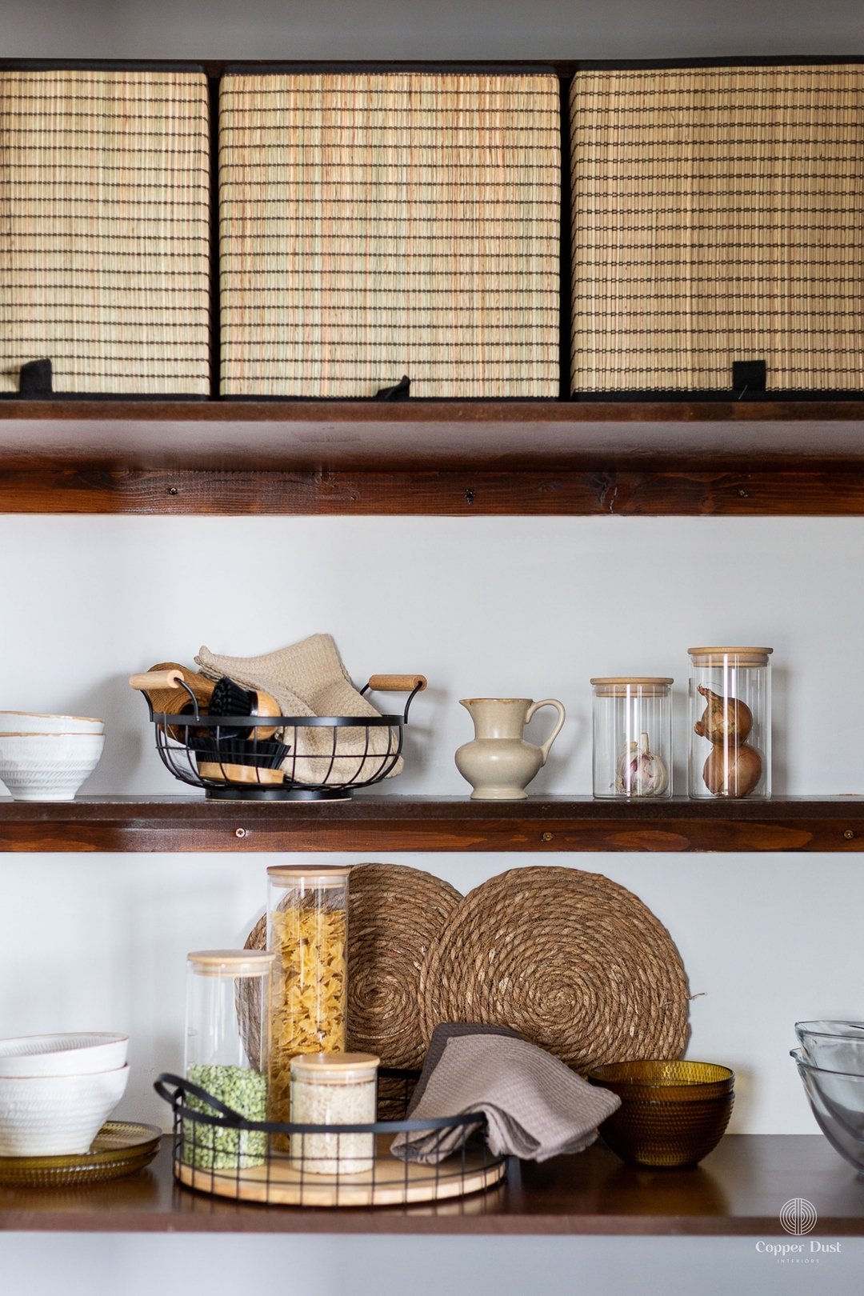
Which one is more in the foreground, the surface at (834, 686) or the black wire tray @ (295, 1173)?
black wire tray @ (295, 1173)

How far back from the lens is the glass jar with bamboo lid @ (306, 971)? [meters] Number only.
1.853

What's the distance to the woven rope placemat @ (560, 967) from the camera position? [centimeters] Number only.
200.1

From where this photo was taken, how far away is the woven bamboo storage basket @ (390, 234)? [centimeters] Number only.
180.5

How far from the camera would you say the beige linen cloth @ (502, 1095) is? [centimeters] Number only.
177.2

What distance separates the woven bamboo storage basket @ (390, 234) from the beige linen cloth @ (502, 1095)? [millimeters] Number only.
848

